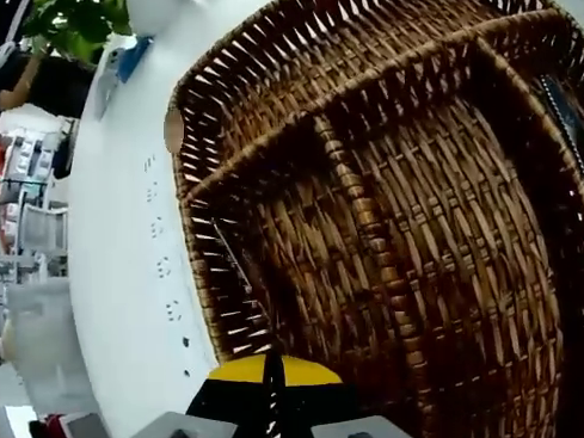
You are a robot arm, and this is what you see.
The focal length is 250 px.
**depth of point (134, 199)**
26 centimetres

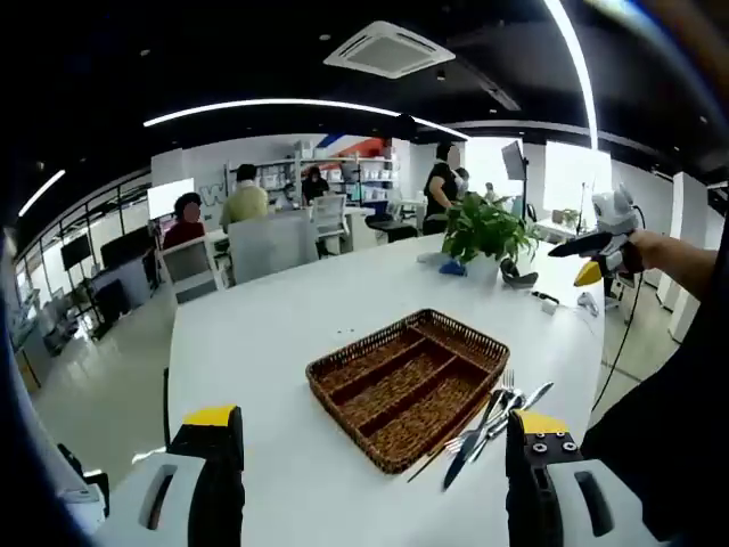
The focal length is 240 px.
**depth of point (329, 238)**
324 centimetres

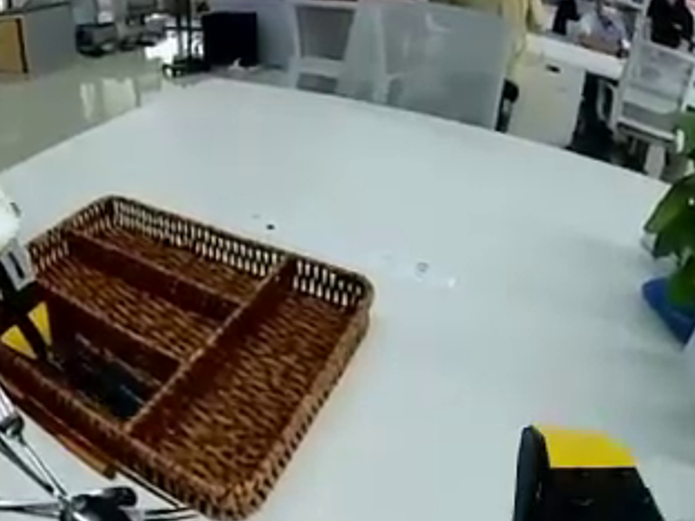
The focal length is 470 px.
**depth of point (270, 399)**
39 centimetres

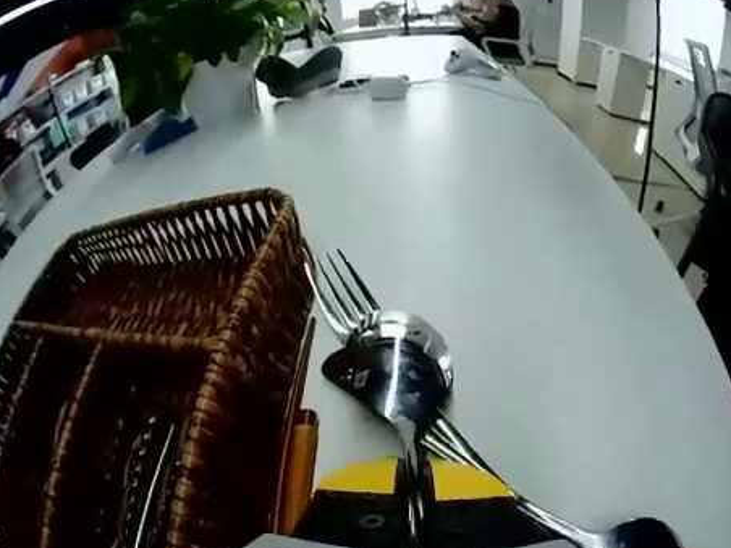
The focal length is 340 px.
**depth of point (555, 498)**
9 centimetres

